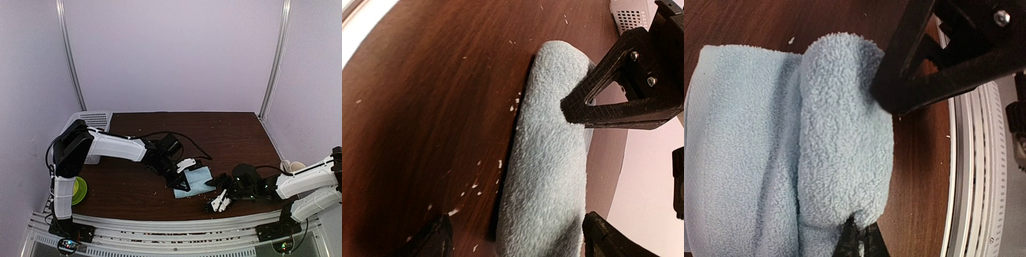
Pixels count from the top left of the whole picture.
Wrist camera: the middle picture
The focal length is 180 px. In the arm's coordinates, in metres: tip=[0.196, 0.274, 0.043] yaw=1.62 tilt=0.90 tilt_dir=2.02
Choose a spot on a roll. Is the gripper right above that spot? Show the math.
Roll: pixel (550, 155)
Going straight down, the gripper lands at: (510, 220)
Error right in the image ≈ 0.028 m
Error up in the image ≈ 0.036 m
Image right, in the arm's axes = (cos(yaw), sin(yaw)) = (cos(1.62), sin(1.62)) = (-0.049, 0.999)
Image up, in the arm's axes = (-sin(yaw), cos(yaw)) = (-0.999, -0.049)
Move = error right × image right + error up × image up = 0.028 × (-0.049, 0.999) + 0.036 × (-0.999, -0.049) = (-0.037, 0.026) m
Target = tip + move = (0.196, 0.274) + (-0.037, 0.026) = (0.159, 0.300) m
Length of the move = √((-0.037)² + 0.026²) = 0.045 m
Lined up (within 0.02 m)? 0.045 ≥ 0.02, so no
